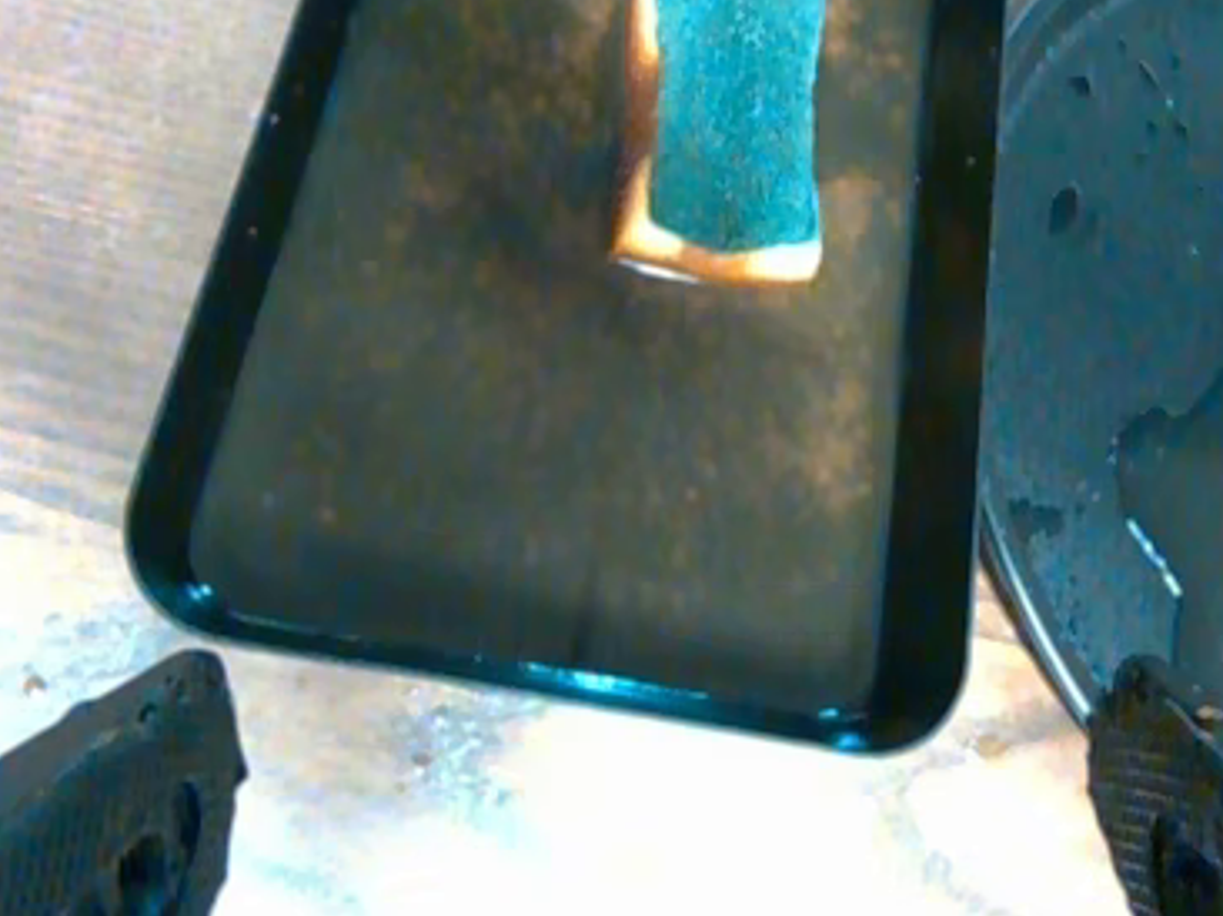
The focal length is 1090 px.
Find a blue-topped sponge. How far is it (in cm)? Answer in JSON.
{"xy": [720, 208], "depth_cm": 28.1}
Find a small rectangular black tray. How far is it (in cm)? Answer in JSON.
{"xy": [542, 473], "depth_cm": 27.4}
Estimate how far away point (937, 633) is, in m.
0.27
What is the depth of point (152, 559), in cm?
22.4
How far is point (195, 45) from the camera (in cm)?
28.7
